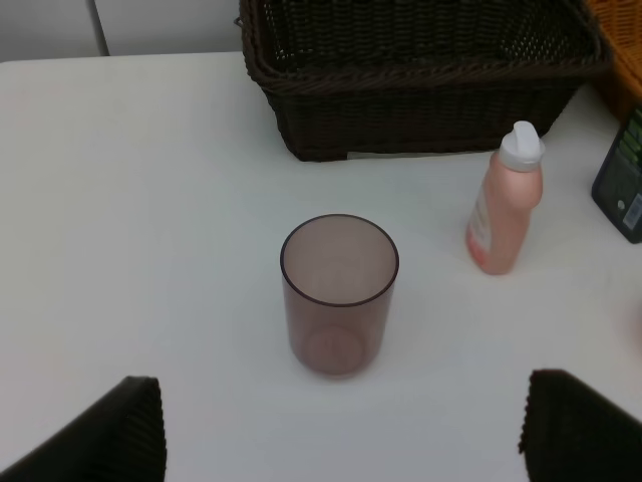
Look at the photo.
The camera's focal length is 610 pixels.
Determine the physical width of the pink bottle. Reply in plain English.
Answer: It's about 4.0 centimeters across.
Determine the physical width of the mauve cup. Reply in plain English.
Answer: It's about 6.2 centimeters across.
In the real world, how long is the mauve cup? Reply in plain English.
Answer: I make the mauve cup about 10.5 centimeters.
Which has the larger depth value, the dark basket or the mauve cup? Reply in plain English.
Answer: The dark basket sits farther back.
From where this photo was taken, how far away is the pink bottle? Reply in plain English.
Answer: Roughly 41.3 centimeters from the viewpoint.
